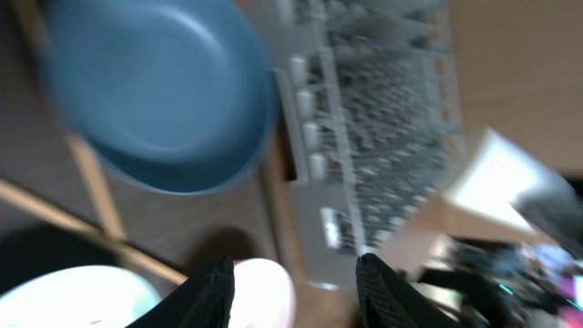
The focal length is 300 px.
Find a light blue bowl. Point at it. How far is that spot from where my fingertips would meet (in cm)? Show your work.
Where the fingertips would meet: pixel (290, 269), depth ~ 9.5 cm
Light blue bowl: pixel (160, 78), depth ~ 28.9 cm
Forward = object depth - fingertip depth = 28.9 - 9.5 = 19.4 cm
Right of the fingertips ~ -12.9 cm
Down from the fingertips ~ -11.8 cm
Total distance = sqrt(forward**2 + right**2 + down**2) = sqrt(19.4**2 + (-12.9)**2 + (-11.8)**2) = 26.1 cm
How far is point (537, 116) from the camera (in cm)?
70.6
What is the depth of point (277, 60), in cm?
36.9
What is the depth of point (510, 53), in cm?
70.8
